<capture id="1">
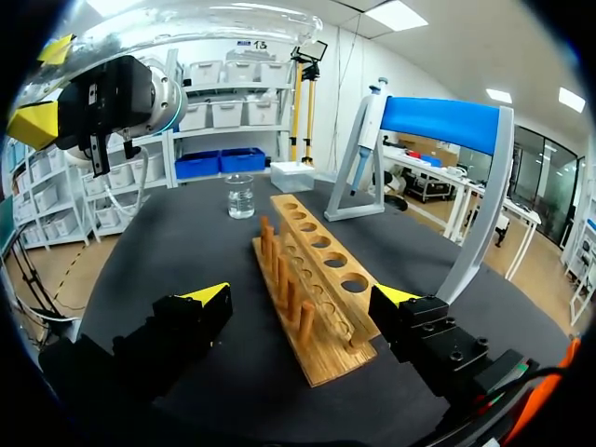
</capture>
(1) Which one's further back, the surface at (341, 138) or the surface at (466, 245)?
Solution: the surface at (341, 138)
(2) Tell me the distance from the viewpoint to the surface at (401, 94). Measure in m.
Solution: 2.630 m
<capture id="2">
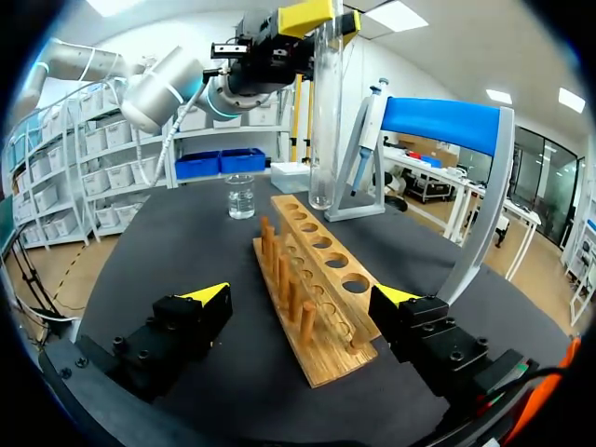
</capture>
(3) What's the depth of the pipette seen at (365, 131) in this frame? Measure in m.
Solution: 0.298 m
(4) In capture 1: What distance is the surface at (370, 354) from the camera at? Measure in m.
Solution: 0.142 m
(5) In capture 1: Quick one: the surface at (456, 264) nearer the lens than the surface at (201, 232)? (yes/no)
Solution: yes
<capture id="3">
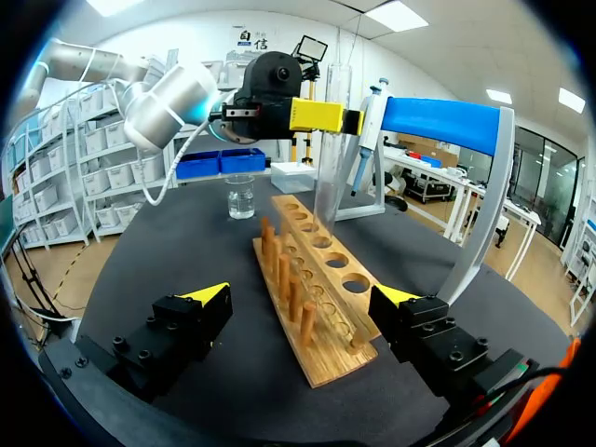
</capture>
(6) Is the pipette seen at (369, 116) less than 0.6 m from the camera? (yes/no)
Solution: yes
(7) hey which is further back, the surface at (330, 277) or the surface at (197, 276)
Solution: the surface at (197, 276)
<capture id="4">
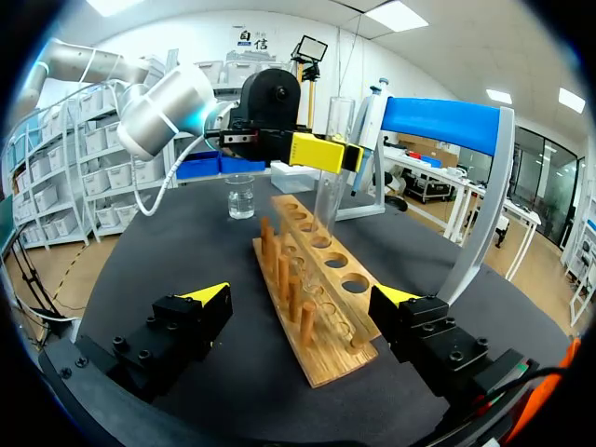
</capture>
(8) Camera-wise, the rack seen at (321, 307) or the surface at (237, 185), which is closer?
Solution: the rack seen at (321, 307)
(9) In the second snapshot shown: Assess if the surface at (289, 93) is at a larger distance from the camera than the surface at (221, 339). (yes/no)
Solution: yes
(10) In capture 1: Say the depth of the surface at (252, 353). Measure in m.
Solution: 0.155 m
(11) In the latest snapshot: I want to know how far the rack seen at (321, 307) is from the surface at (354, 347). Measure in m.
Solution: 0.067 m
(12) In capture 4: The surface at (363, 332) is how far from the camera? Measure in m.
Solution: 0.104 m
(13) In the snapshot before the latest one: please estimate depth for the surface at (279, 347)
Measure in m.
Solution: 0.165 m
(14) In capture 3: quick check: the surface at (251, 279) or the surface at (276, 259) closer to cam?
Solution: the surface at (276, 259)
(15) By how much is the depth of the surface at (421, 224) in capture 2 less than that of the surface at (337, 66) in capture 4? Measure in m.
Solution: 1.652 m
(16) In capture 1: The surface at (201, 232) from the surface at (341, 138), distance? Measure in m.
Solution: 2.605 m
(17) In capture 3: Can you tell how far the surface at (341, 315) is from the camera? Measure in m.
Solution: 0.187 m
